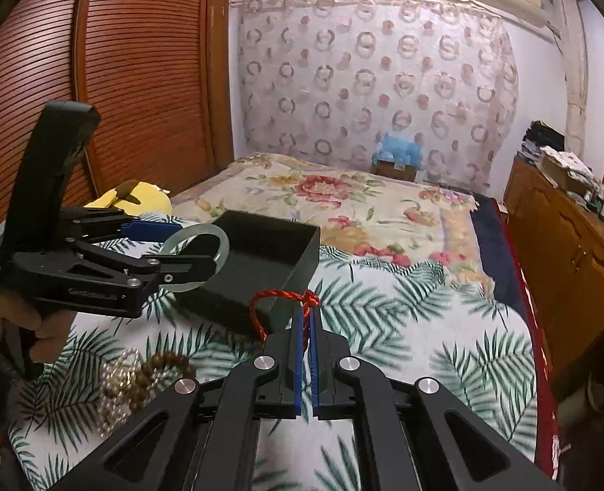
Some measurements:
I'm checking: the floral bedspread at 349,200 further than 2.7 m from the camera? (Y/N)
N
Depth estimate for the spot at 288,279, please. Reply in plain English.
That's 0.217 m.
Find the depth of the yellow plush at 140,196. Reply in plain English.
The depth is 0.658 m.
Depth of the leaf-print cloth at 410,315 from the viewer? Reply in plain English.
I'd estimate 0.245 m.
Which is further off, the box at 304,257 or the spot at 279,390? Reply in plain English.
The box at 304,257 is deeper.
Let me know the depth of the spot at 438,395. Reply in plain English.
Looks like 0.058 m.
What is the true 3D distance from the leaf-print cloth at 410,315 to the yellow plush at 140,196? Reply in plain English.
Somewhere around 0.778 m.
